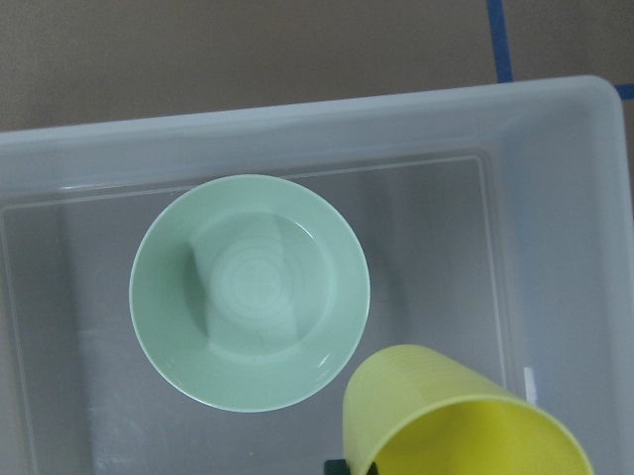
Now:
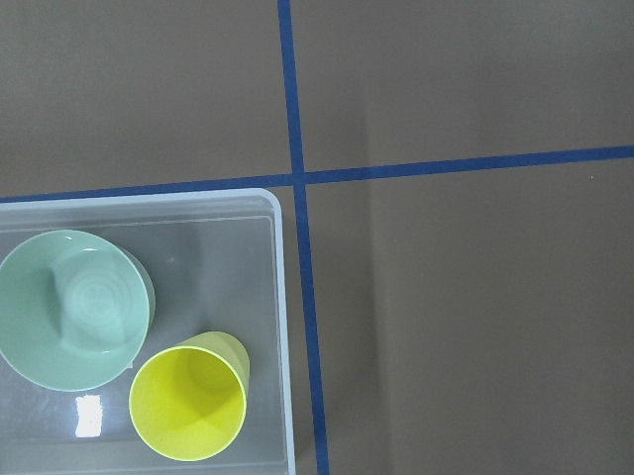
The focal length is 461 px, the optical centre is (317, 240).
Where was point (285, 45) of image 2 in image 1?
out of view
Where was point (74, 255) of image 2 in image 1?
[224, 223]
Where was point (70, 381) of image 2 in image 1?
[251, 396]
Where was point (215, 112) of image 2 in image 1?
[404, 21]
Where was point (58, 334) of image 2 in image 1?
[205, 335]
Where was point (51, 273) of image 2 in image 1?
[190, 251]
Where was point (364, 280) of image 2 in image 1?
hidden
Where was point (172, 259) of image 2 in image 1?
[357, 221]
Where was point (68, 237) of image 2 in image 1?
[226, 195]
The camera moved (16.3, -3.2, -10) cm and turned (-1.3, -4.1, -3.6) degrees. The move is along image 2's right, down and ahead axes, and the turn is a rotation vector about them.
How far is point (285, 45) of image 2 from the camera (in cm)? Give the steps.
Match in image 1: out of view, so can't triangulate
Depth: about 36.8 cm
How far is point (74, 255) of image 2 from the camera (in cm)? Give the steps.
Match in image 1: (224, 223)
Lens distortion: small
Without the rotation = (224, 223) rotated by (1.3, 4.1, 3.6) degrees = (259, 208)
Disparity in x = 259 - 74 = 185 px
Pixels from centre = 259 - 317 = -58 px
Depth = (focal length * move right - pixels from centre * move ahead) / disparity = (461 * 16.3 - (-58) * (-10)) / 185 = (7514.3 - 580) / 185 = 6934.3 / 185 = 37.5 cm
